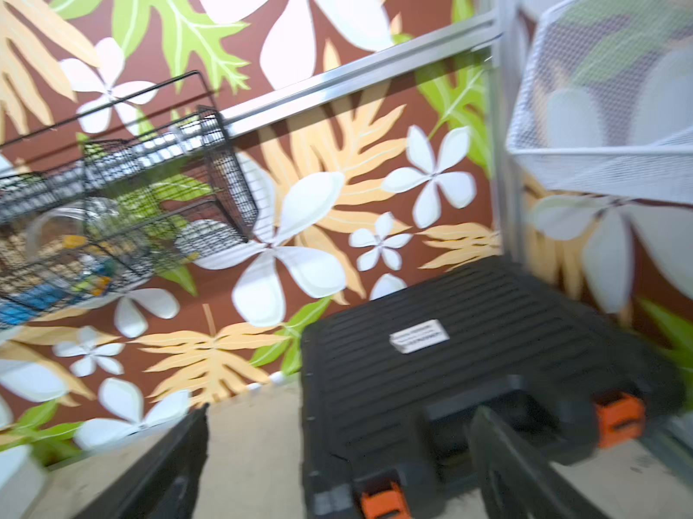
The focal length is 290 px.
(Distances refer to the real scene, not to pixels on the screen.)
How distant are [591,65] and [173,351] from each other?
660 millimetres

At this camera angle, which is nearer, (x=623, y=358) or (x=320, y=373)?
(x=623, y=358)

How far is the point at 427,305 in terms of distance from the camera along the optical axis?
439 mm

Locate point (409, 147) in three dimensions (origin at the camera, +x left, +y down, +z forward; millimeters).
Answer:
(-92, -154, 433)

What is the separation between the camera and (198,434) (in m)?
0.087

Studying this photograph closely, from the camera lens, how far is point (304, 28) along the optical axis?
1.181ft

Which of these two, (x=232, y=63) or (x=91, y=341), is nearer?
(x=232, y=63)

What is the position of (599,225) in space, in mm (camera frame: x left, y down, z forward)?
(-298, -37, 354)

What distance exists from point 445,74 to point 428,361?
0.358 meters

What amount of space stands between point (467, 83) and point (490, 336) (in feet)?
1.059

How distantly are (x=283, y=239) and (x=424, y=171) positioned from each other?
23.8 centimetres

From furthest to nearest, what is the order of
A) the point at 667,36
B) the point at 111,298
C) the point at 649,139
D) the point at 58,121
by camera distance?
the point at 111,298, the point at 58,121, the point at 649,139, the point at 667,36

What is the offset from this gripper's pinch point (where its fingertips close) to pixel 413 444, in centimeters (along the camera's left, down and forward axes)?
(-6.4, 11.0, 17.8)

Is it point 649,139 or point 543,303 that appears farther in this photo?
point 543,303

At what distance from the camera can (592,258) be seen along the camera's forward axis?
1.233 ft

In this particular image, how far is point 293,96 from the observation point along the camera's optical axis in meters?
0.370

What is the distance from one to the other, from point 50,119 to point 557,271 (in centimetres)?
70.7

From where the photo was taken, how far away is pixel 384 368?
0.362 metres

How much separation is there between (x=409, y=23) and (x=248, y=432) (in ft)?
1.900

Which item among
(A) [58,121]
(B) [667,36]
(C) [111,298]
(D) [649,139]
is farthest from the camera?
(C) [111,298]

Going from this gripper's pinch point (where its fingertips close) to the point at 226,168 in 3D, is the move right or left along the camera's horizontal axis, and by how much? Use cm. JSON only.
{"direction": "left", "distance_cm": 15.6}

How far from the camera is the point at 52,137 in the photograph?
353 mm

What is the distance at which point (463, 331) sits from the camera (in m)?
0.376

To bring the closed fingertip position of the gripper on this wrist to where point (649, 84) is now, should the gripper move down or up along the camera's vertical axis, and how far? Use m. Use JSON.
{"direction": "up", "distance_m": 0.193}

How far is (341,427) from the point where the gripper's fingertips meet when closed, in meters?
0.243

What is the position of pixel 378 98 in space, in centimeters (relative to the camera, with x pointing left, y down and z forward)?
(-4.4, -20.7, 40.3)

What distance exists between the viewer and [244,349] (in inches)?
20.08
